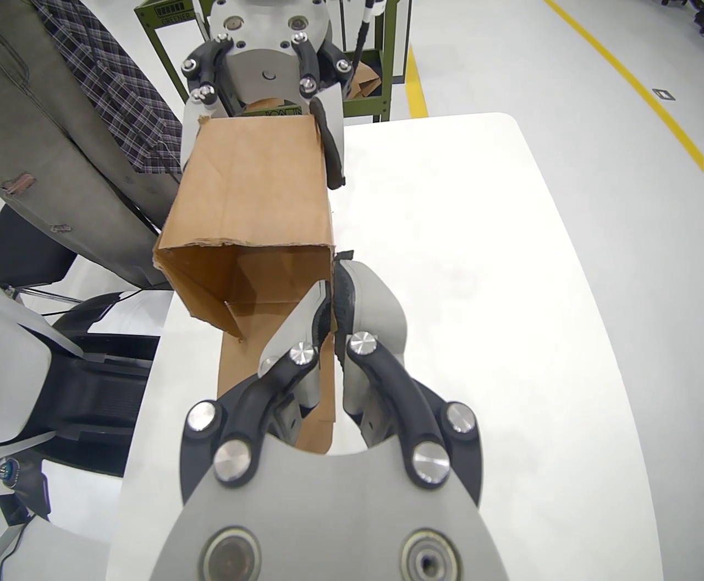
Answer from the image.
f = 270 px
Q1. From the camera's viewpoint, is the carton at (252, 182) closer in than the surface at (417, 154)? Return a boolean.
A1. True

